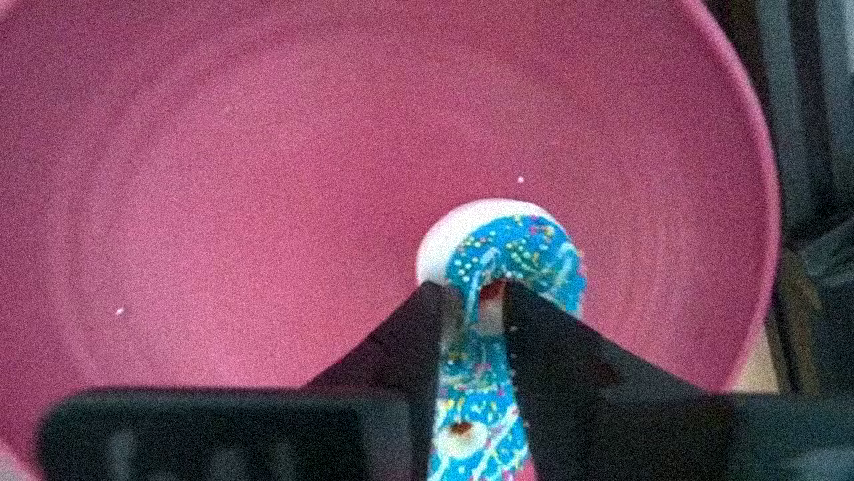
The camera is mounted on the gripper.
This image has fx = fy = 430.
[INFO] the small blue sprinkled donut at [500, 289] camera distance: 0.10 m
